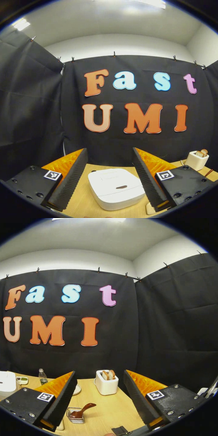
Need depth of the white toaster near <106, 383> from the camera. 0.533 m from the camera.
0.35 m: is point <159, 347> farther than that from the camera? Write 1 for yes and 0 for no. 1
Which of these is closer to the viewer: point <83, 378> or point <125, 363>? It's point <83, 378>.
